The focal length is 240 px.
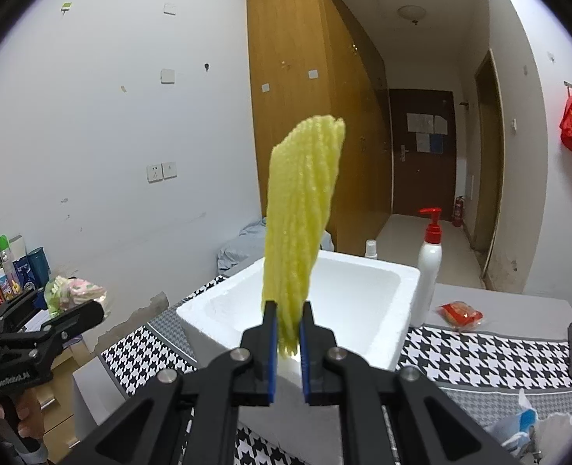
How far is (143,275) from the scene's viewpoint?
1034mm

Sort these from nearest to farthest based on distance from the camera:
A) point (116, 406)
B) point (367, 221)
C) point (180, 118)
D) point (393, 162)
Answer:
1. point (116, 406)
2. point (180, 118)
3. point (367, 221)
4. point (393, 162)

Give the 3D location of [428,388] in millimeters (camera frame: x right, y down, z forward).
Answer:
(43, 46, 51)

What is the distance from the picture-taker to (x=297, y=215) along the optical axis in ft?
0.320

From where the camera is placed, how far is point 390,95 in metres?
3.039

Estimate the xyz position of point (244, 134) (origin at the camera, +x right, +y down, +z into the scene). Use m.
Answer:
(-0.283, -0.674, 1.519)

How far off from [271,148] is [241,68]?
0.653 metres

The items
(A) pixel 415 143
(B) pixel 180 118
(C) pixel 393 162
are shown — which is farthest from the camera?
(C) pixel 393 162

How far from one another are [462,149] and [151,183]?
3.831m

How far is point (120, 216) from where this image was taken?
90.9 centimetres

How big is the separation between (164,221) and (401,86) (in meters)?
3.735

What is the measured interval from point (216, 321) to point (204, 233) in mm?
1261

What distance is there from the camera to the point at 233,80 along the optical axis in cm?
134.7

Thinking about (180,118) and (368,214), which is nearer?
(180,118)

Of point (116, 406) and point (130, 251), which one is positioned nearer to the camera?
point (116, 406)

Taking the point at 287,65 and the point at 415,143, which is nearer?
the point at 287,65

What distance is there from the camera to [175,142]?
1104 mm

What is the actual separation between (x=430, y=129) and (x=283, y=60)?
2740 mm

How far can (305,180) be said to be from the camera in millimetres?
95

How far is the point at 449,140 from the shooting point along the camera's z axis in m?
2.771

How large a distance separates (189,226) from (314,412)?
1.281 metres

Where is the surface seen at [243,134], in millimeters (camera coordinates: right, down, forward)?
(-290, -668, 1512)

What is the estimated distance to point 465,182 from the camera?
279.3 centimetres
